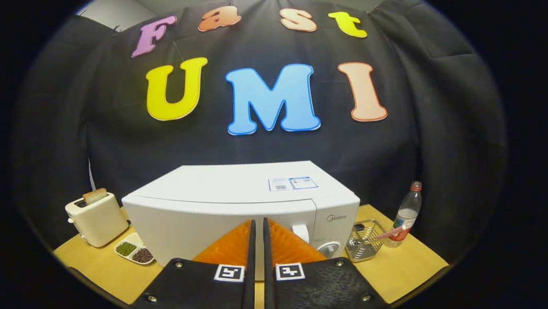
Estimate how far from the lens the spot at 353,118 is.
(A) 0.578 m (B) 0.843 m
A
Report the depth value at the spot at 223,135.
(A) 1.080 m (B) 0.623 m
B
Which is more close to camera, the spot at 166,222 or the spot at 138,118?
(A) the spot at 166,222 (B) the spot at 138,118
A
So how far away from us is the spot at 340,124 in this picture?
(A) 0.588 m (B) 0.284 m
A
What's the distance to the spot at 116,177 from the camera position?
(A) 0.572 m (B) 0.345 m (C) 1.572 m (D) 0.948 m
A
Tell me the distance from the viewpoint to the spot at 196,271.
(A) 0.059 m (B) 0.014 m (C) 0.029 m
A
